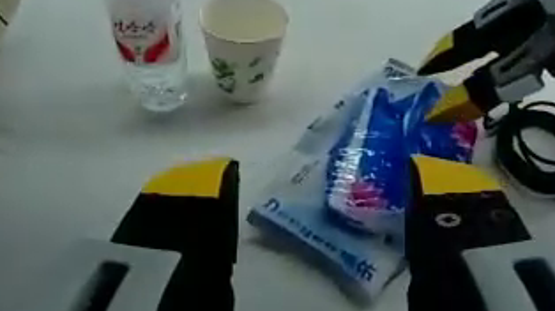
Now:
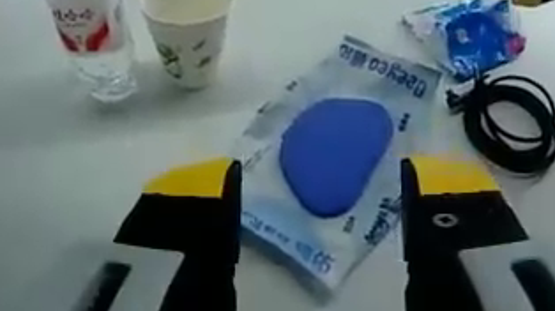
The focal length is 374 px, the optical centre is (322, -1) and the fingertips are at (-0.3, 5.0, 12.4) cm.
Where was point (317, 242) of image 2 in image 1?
[360, 252]
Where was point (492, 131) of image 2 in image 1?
[523, 154]
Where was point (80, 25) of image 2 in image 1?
[141, 37]
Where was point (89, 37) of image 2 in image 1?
[148, 49]
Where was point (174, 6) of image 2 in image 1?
[231, 23]
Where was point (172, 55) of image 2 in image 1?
[227, 70]
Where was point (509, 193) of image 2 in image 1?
[531, 210]
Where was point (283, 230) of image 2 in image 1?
[330, 240]
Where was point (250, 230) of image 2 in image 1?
[299, 238]
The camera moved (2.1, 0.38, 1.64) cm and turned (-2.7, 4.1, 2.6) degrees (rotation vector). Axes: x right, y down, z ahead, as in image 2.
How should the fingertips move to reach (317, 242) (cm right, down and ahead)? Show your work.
Match in image 1: (360, 252)
Lens distortion: too large to triangulate
Depth ≈ 20.3 cm
Right of the camera ≈ -0.3 cm
Down from the camera ≈ 15.6 cm
Offset = (right, down, depth) − fingertips = (-0.3, 15.6, 20.3) − (-0.3, 5.0, 12.4) = (0.0, 10.6, 7.9) cm
Would closing now pinch that exact spot? no
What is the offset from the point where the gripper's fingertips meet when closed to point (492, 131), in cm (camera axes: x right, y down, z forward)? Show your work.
Match in image 1: (523, 154)
Lens distortion: too large to triangulate
Depth ≈ 29.0 cm
Right of the camera ≈ 15.0 cm
Down from the camera ≈ 11.7 cm
Offset = (right, down, depth) − fingertips = (15.0, 11.7, 29.0) − (-0.3, 5.0, 12.4) = (15.3, 6.7, 16.6) cm
Would closing now pinch that exact spot? no
